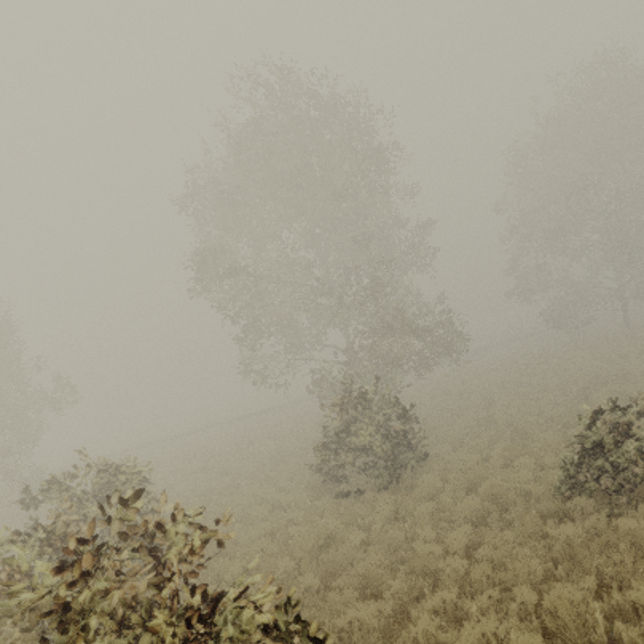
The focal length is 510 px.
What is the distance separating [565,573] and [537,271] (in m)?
33.6

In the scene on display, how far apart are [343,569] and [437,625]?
323cm

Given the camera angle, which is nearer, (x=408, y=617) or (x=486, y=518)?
(x=408, y=617)

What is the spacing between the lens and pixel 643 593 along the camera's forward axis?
579 cm

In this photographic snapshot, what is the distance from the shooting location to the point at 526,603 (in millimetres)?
6947

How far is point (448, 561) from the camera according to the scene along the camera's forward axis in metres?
8.51

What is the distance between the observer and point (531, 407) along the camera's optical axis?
62.2ft

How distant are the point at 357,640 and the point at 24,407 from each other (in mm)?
27135

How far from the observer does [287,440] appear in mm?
27647

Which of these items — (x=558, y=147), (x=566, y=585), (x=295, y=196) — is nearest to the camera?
(x=566, y=585)

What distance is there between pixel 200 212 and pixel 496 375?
66.0ft

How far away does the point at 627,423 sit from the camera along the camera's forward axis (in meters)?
9.23

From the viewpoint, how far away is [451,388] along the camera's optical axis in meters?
29.9

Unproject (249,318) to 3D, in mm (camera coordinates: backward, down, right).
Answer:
(-25277, -51, -3320)

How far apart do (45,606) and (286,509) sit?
12.2 m

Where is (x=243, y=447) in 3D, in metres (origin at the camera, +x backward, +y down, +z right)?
(-30.33, 7.53, -4.52)

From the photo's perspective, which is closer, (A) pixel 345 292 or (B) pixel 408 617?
(B) pixel 408 617

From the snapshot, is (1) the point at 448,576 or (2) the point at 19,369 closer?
(1) the point at 448,576

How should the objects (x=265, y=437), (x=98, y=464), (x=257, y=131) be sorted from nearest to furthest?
1. (x=98, y=464)
2. (x=257, y=131)
3. (x=265, y=437)

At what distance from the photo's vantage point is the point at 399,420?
49.0 feet

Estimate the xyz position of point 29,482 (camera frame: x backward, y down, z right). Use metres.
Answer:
(-28.07, 8.58, -15.13)
